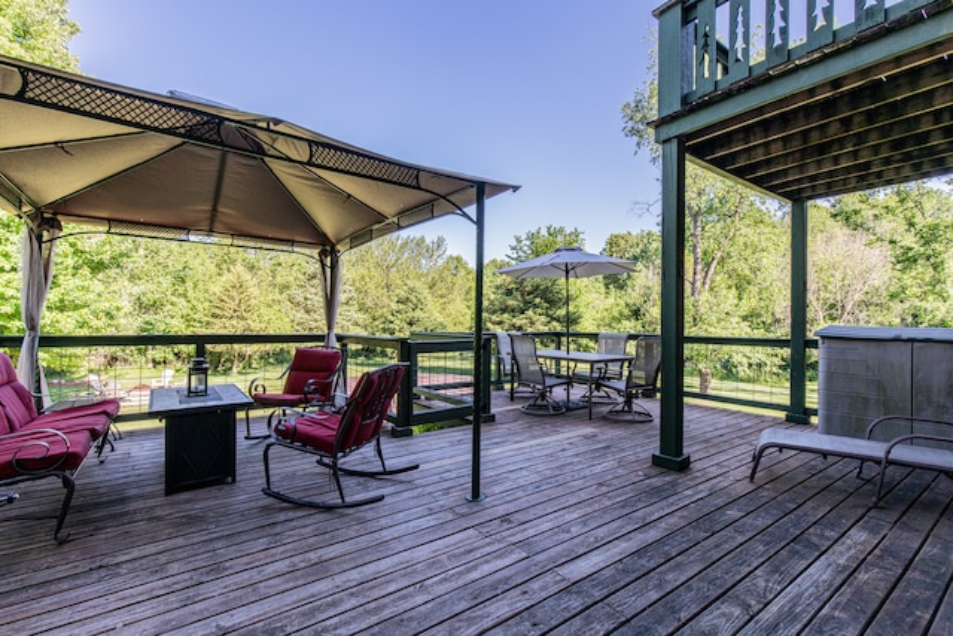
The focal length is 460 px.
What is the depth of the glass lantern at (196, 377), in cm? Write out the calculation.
Edge pixels: (199, 357), (196, 396)
Actual size ≈ 31.9 cm
Apparent size = √((199 - 196)² + (396 - 357)²) = 39 px
Distance = focal length · actual size / apparent size = 460 · 31.9 / 39 = 376.3 cm
